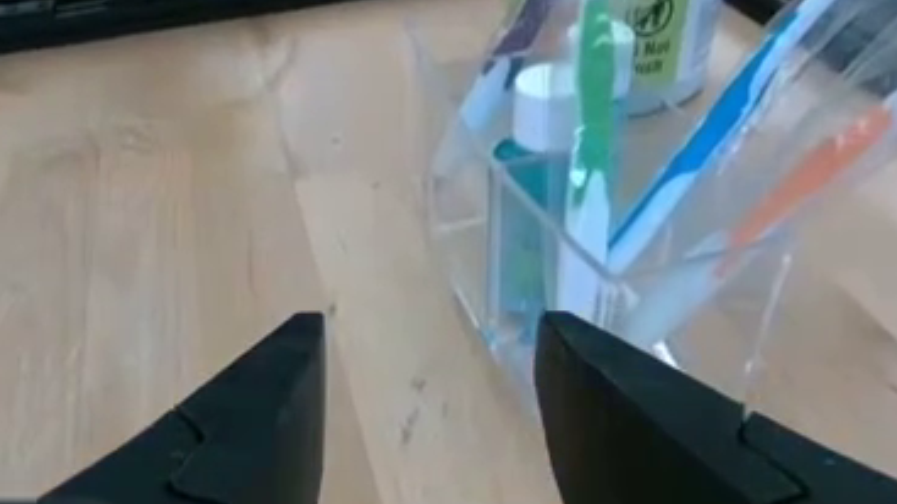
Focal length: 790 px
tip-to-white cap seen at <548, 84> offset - 5cm to the right / 1cm up / 14cm forward
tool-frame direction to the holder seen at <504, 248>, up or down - down
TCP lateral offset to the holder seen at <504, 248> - 4cm to the right
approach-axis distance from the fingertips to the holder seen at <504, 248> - 14cm
